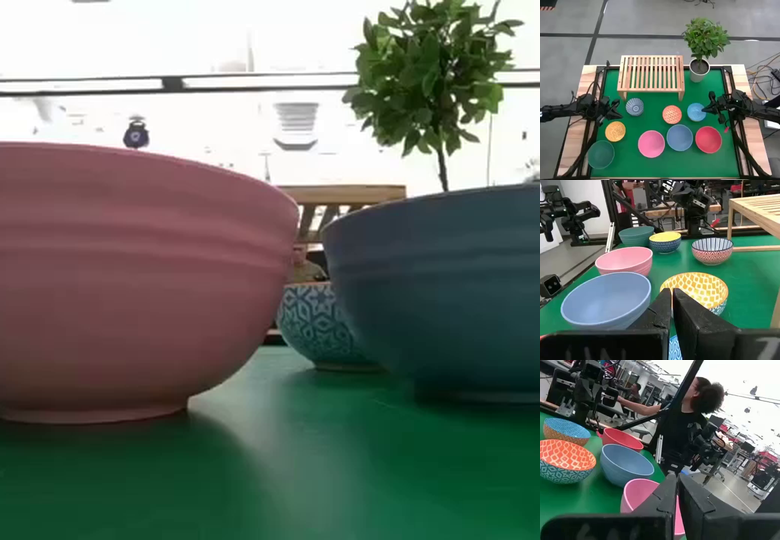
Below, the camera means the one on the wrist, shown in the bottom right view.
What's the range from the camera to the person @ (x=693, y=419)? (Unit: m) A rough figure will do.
About 0.88 m
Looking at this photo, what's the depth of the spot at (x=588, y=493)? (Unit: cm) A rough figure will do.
About 35 cm
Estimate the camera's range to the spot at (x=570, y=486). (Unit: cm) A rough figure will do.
About 35 cm
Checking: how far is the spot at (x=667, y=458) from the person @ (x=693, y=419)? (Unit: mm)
About 259 mm
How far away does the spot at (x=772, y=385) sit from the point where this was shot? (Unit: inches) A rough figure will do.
About 134 in
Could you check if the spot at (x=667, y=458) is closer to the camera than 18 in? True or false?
False
